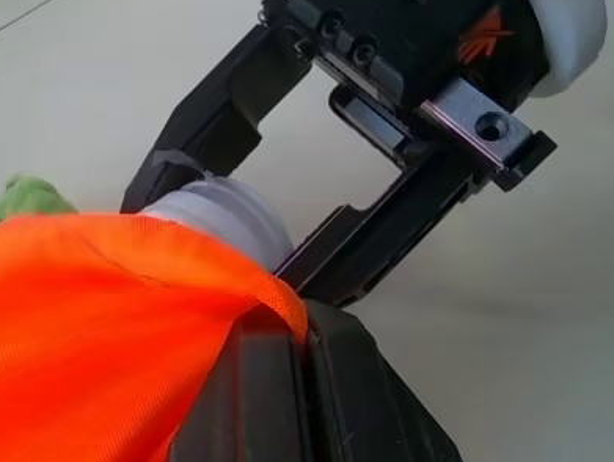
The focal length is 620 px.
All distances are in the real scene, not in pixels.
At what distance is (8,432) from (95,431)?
0.02 metres

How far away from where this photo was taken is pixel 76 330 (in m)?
0.11

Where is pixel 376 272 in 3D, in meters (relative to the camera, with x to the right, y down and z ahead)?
(0.015, 0.010, 0.143)

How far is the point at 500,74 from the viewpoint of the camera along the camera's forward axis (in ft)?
0.51

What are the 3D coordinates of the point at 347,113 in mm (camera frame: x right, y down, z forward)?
(10, -30, 168)

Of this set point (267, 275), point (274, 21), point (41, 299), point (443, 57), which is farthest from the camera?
point (274, 21)

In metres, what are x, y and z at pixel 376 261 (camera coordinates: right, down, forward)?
(0.015, 0.007, 0.142)

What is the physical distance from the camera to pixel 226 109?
0.17 metres

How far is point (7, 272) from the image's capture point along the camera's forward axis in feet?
0.37

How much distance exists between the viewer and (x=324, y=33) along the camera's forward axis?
14.9 cm

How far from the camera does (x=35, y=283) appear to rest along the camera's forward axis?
11.1 cm

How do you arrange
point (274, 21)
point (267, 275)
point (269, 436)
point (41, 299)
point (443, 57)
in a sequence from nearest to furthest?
point (269, 436) → point (267, 275) → point (41, 299) → point (443, 57) → point (274, 21)

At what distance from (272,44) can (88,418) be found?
11.2 centimetres

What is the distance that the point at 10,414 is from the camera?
0.332 feet

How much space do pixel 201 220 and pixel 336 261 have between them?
3.2 centimetres

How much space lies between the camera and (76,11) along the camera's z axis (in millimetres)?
379

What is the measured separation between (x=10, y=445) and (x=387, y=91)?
10.5 centimetres

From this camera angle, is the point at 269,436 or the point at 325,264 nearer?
the point at 269,436

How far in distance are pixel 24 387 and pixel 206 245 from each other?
0.04m

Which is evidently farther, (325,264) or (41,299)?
(325,264)

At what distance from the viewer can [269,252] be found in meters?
0.14

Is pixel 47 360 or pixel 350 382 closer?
pixel 350 382

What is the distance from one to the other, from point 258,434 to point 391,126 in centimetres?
10.6
